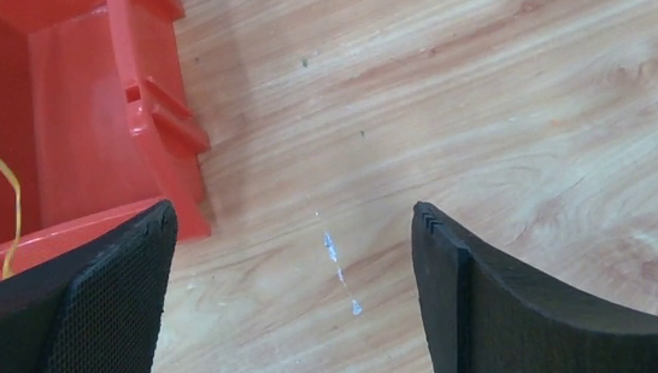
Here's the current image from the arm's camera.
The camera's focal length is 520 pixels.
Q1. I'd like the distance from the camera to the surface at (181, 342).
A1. 27.2 centimeters.

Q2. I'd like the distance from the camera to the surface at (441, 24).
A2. 27.9 centimeters.

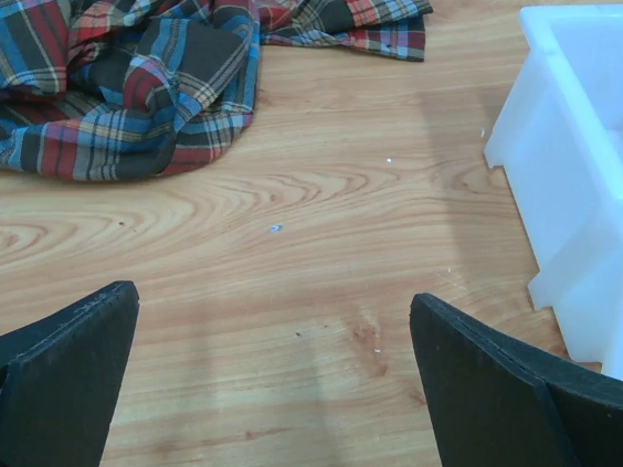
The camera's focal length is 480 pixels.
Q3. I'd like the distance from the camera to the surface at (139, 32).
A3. 30.5 centimeters.

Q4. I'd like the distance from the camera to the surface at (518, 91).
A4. 25.7 centimeters.

